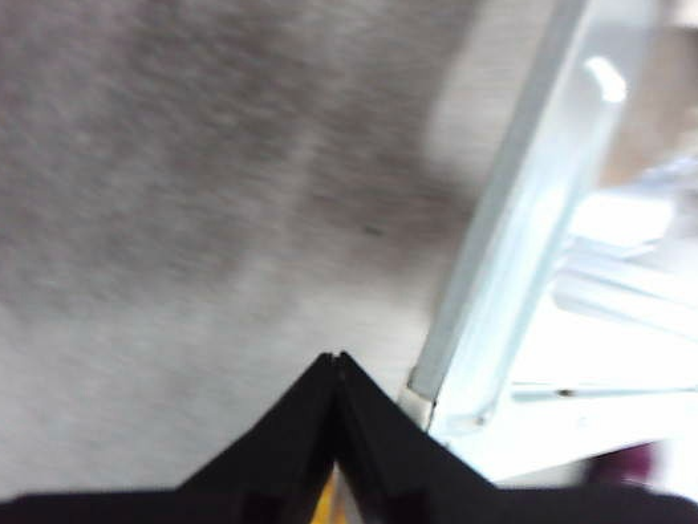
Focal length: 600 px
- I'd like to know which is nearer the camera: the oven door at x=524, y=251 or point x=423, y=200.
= oven door at x=524, y=251
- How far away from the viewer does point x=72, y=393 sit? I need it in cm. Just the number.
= 13.0
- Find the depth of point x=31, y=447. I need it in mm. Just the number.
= 129
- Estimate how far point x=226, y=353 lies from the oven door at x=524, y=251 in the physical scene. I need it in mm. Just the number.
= 81
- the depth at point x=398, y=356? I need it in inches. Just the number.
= 8.3
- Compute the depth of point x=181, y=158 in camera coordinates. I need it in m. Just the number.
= 0.125
